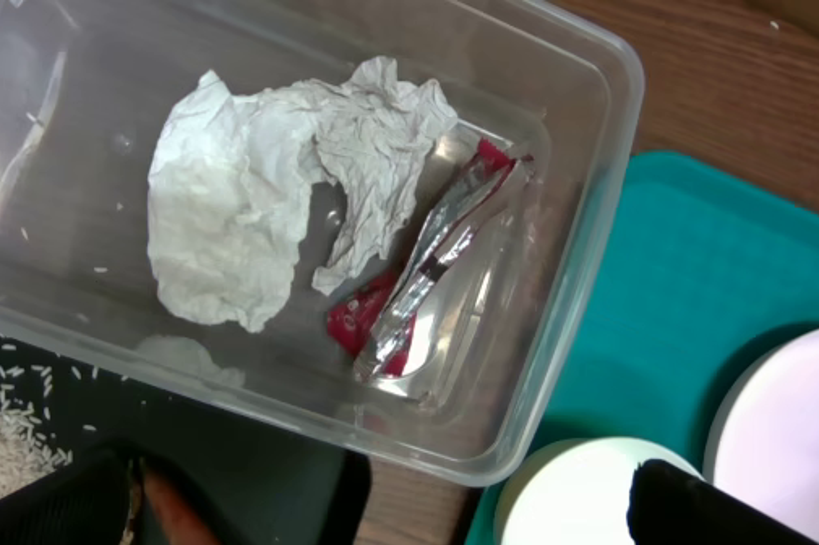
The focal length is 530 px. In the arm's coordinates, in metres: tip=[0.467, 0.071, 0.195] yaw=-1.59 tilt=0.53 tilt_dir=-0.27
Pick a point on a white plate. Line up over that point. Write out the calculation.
White plate: pixel (803, 445)
Where the gripper would land: (328, 374)
Gap right in the picture ≈ 0.298 m
Gap up in the picture ≈ -0.047 m
Picture right, in the arm's axes = (cos(yaw), sin(yaw)) = (cos(-1.59), sin(-1.59)) = (-0.019, -1.000)
Picture up, in the arm's axes = (-sin(yaw), cos(yaw)) = (1.000, -0.019)
Move = gap right × picture right + gap up × picture up = 0.298 × (-0.019, -1.000) + (-0.047) × (1.000, -0.019) = (-0.053, -0.297) m
New position = tip + move = (0.467, 0.071) + (-0.053, -0.297) = (0.414, -0.226) m
Distance to move = √((-0.053)² + (-0.297)²) = 0.302 m
Already lined up (within 0.02 m)? 0.302 ≥ 0.02, so no
